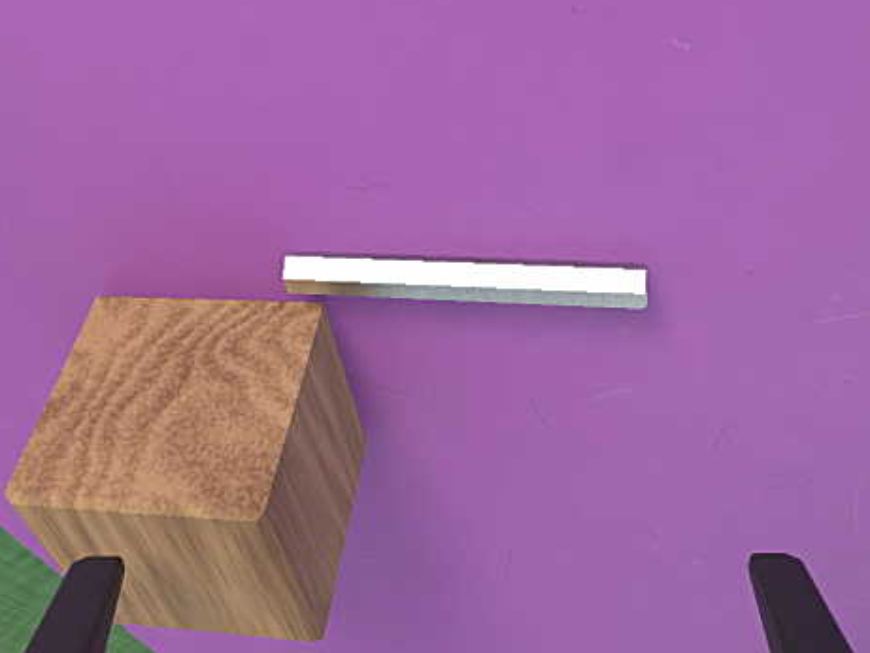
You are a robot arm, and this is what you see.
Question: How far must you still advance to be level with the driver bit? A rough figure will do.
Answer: 1 inch

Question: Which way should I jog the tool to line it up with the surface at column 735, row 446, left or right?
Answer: right

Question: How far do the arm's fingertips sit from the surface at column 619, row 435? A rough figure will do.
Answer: 2 inches

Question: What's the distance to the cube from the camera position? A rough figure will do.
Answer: 6 inches

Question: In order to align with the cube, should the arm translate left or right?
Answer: left

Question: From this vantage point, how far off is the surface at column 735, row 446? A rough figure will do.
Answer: 7 inches

